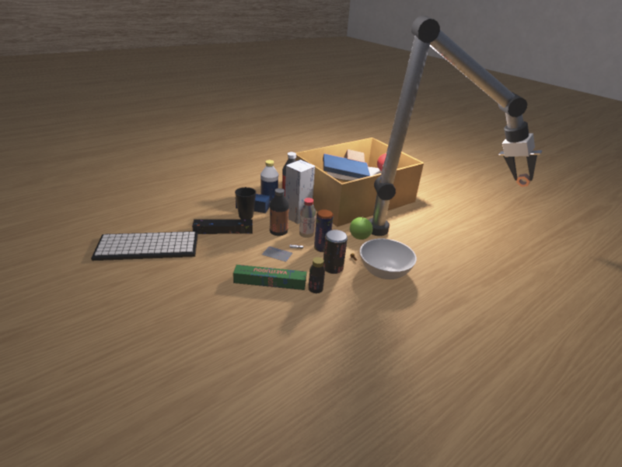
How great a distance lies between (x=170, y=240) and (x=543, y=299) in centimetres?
115.4

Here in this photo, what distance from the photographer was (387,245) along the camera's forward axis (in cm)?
136.5

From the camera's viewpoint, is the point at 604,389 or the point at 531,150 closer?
the point at 604,389

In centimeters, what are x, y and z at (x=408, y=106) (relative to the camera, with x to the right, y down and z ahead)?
(28.9, -37.7, 126.3)

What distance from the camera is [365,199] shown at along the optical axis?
60.85 inches

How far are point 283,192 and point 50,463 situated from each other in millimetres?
910

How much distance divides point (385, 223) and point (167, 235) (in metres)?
0.737

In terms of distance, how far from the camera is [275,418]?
2.885 feet

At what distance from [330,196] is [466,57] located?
60.3 centimetres

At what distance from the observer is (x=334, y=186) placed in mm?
1475

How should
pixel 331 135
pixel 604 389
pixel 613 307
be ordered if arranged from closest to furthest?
pixel 604 389, pixel 613 307, pixel 331 135

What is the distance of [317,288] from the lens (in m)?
1.205

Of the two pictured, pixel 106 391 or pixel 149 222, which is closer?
pixel 106 391

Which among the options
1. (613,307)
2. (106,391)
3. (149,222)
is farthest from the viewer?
(149,222)

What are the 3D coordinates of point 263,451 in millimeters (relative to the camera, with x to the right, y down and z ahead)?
(-92, 418, 820)

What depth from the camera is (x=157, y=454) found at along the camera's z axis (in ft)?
2.630

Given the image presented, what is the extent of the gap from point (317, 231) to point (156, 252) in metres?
0.500

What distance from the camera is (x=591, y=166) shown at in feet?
7.168

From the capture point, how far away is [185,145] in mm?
2073

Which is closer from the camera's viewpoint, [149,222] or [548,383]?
[548,383]

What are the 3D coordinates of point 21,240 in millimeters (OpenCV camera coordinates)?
(-910, 23, 1339)

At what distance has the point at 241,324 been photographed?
43.20 inches

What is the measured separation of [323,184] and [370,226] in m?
0.234
